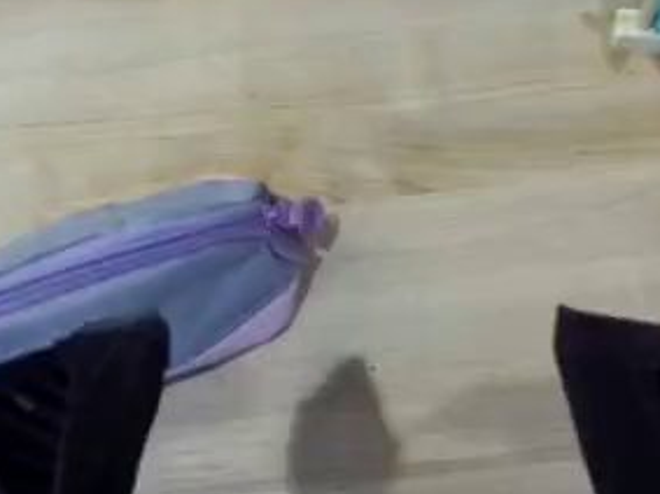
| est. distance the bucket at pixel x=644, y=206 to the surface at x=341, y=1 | no bucket in view |
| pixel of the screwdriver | not in this picture |
